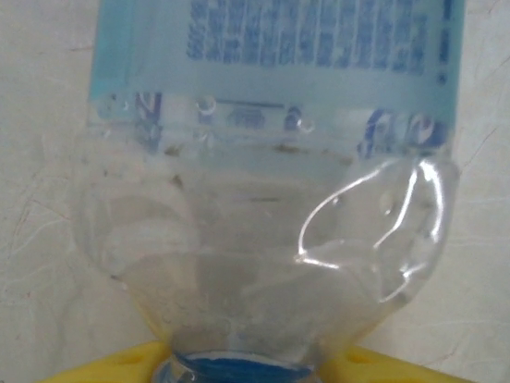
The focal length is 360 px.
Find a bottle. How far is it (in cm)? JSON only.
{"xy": [265, 175], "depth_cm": 8.6}
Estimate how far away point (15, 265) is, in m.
0.101
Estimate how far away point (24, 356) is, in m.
0.101
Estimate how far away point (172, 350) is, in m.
0.078
